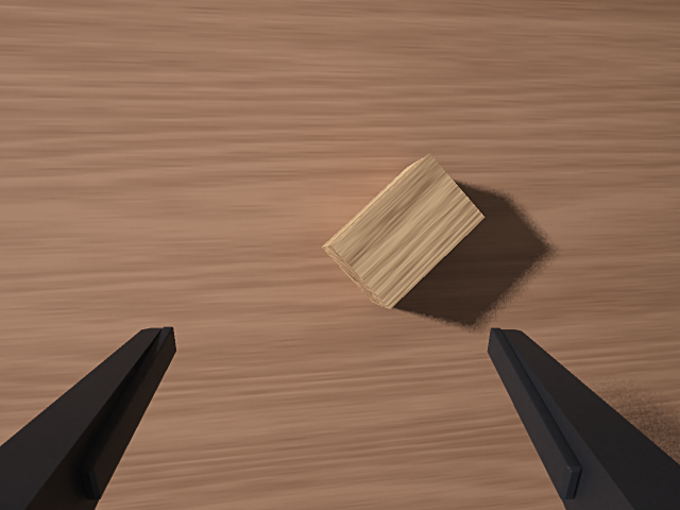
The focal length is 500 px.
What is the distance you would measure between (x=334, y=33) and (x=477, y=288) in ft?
0.44

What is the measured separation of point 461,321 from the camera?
9.29 inches

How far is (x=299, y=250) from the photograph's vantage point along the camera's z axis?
22.4 cm

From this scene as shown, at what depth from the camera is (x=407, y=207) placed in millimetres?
200

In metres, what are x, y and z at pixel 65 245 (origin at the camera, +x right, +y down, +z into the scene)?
(-0.114, -0.004, 0.208)

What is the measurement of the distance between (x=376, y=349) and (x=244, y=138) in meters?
0.11

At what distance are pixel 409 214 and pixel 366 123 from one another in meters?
0.06

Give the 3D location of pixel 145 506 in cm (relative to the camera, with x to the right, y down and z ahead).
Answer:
(-8.3, 10.6, 21.3)

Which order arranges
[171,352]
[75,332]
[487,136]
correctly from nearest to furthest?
[171,352], [75,332], [487,136]

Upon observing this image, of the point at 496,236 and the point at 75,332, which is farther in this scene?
the point at 496,236

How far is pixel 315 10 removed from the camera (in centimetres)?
22.6

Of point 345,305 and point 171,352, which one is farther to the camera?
point 345,305

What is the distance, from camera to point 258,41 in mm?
222

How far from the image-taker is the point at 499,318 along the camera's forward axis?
0.24 m

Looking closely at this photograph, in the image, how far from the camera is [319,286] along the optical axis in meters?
0.23

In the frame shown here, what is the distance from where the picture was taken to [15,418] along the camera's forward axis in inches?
8.06

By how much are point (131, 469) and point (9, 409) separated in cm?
5.5

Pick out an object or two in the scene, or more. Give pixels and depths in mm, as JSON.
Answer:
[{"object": "block", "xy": [404, 232], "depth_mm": 200}]
